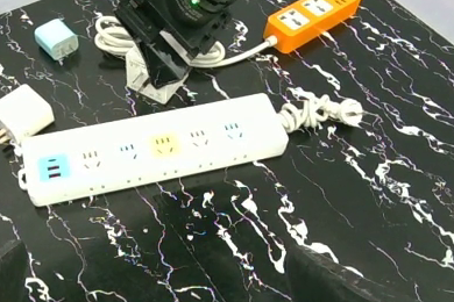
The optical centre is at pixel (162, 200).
- Could you work out the 3D offset from the gripper's fingertips to the long white plastic power strip? Three numbers please, in centimetres, along the camera axes: x right, y down, z forward.
= (-6.1, -6.6, 35.6)
- How would the fingertips need to move, in centimetres along the camera axes x right, y down, z forward, to reach the white plug adapter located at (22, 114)? Give x, y, z.
= (-16.2, -12.1, 38.2)
